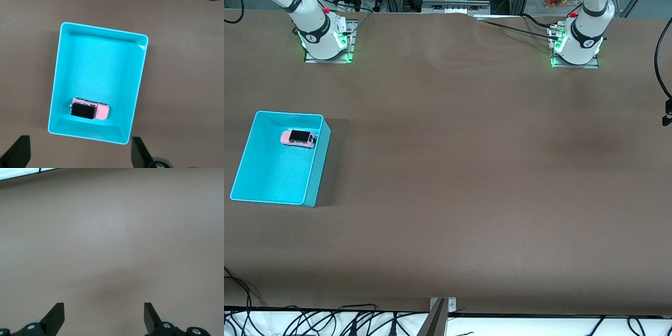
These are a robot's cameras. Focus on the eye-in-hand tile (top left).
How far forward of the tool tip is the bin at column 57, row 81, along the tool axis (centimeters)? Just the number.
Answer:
36.0
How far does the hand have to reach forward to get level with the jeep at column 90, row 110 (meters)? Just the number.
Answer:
0.373
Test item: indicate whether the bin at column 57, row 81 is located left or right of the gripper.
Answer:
left
